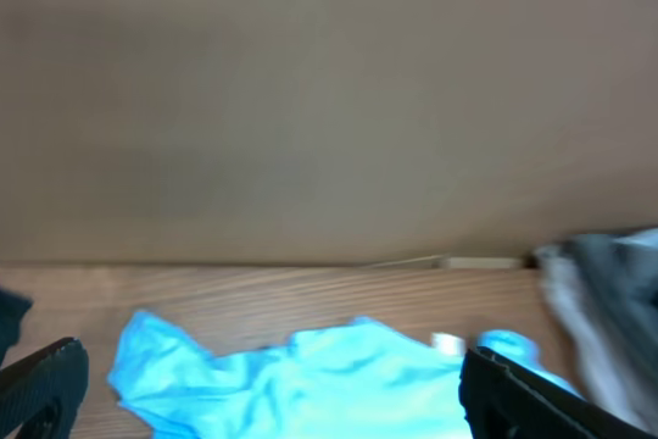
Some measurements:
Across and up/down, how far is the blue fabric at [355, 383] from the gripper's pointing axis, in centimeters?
Right 8.4 cm; down 27.0 cm.
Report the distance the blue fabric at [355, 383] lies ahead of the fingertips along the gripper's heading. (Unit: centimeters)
23.2 cm.
